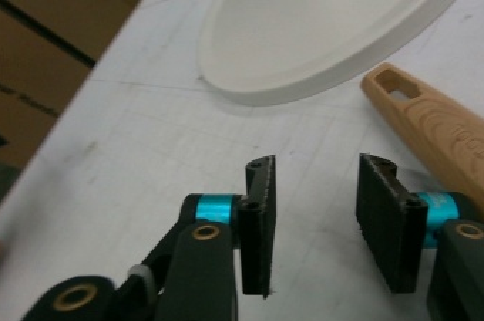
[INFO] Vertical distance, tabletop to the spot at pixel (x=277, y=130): 0 millimeters
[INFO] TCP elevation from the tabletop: 16 millimeters
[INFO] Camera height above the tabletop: 104 millimeters
